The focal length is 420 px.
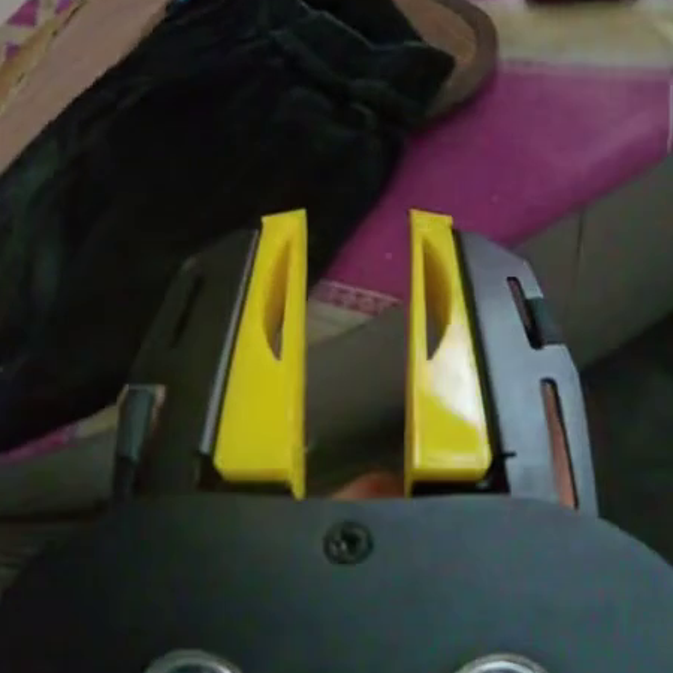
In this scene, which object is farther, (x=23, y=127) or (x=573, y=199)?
(x=23, y=127)

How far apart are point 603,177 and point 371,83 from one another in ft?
0.666

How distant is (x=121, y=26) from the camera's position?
0.849 metres

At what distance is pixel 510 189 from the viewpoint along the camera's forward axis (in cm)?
28.0

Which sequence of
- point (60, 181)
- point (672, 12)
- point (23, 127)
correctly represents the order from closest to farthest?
point (672, 12)
point (60, 181)
point (23, 127)

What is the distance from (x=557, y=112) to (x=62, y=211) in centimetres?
55.9

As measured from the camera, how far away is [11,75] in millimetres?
1321

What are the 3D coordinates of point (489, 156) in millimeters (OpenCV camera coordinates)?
(120, -134, 292)

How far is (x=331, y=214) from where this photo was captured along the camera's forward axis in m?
0.298

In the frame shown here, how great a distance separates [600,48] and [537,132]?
12.3cm

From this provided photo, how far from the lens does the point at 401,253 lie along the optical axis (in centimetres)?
28.3

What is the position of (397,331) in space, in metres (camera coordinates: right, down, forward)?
(0.039, -0.003, 0.278)

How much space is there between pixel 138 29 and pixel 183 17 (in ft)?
1.365

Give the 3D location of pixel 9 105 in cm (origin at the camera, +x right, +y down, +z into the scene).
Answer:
(-111.2, -67.3, 101.8)

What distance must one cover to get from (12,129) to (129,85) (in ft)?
2.168

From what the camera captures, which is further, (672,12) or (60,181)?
(60,181)

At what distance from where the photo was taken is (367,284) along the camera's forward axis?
284 mm

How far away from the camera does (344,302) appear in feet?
0.938

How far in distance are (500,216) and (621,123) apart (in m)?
0.129

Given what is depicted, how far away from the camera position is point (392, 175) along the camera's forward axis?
0.312 meters

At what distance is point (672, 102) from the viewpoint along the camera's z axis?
0.237 metres

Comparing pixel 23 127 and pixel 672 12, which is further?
pixel 23 127

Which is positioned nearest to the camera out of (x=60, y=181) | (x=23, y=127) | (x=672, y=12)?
(x=672, y=12)
